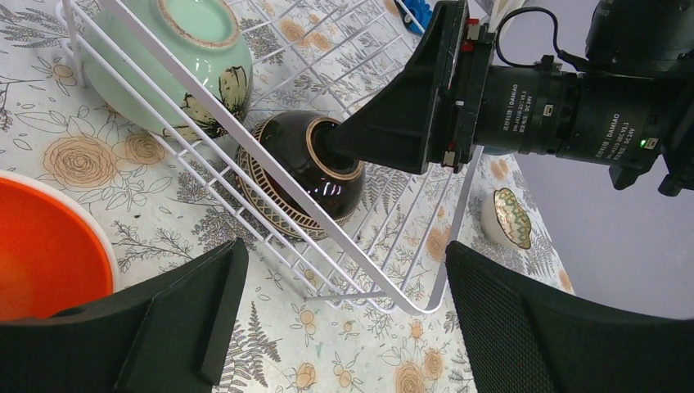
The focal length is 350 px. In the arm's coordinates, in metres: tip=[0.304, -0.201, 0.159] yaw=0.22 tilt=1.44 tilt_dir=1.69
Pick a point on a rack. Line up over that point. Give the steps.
Rack: at (384, 286)
Going straight down, the gripper lands at: (217, 310)
Error right in the image ≈ 0.060 m
Error up in the image ≈ 0.002 m
Image right, in the arm's axes = (cos(yaw), sin(yaw)) = (cos(0.22), sin(0.22)) = (0.976, 0.218)
Image up, in the arm's axes = (-sin(yaw), cos(yaw)) = (-0.218, 0.976)
Move = error right * image right + error up * image up = 0.060 * (0.976, 0.218) + 0.002 * (-0.218, 0.976) = (0.058, 0.015) m
Goal = tip + move = (0.304, -0.201) + (0.058, 0.015) = (0.362, -0.186) m
Length of the move = sqrt(0.058^2 + 0.015^2) = 0.060 m
Lined up already (within 0.02 m)? 0.060 >= 0.02, so no
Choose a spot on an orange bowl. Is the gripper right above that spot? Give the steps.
Orange bowl: at (41, 246)
Going straight down, the gripper lands at: (217, 310)
Error right in the image ≈ -0.106 m
Error up in the image ≈ 0.008 m
Image right, in the arm's axes = (cos(yaw), sin(yaw)) = (cos(0.22), sin(0.22)) = (0.976, 0.218)
Image up, in the arm's axes = (-sin(yaw), cos(yaw)) = (-0.218, 0.976)
Move = error right * image right + error up * image up = -0.106 * (0.976, 0.218) + 0.008 * (-0.218, 0.976) = (-0.105, -0.015) m
Goal = tip + move = (0.304, -0.201) + (-0.105, -0.015) = (0.199, -0.216) m
Length of the move = sqrt((-0.105)^2 + (-0.015)^2) = 0.106 m
Lined up (within 0.02 m)? 0.106 >= 0.02, so no
